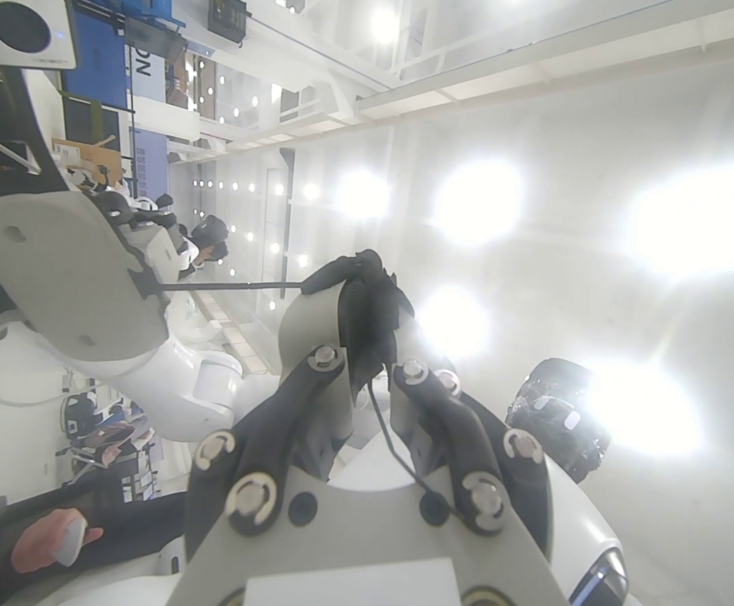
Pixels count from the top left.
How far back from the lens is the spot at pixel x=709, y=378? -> 2.86 m
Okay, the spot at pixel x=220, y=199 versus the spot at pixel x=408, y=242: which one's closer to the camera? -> the spot at pixel x=408, y=242
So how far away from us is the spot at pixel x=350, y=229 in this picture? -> 5.64 m
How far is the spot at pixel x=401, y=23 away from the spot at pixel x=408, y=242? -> 3.16 m
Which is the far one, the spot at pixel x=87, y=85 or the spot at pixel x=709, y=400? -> the spot at pixel x=87, y=85
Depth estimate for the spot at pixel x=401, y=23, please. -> 4.26 m
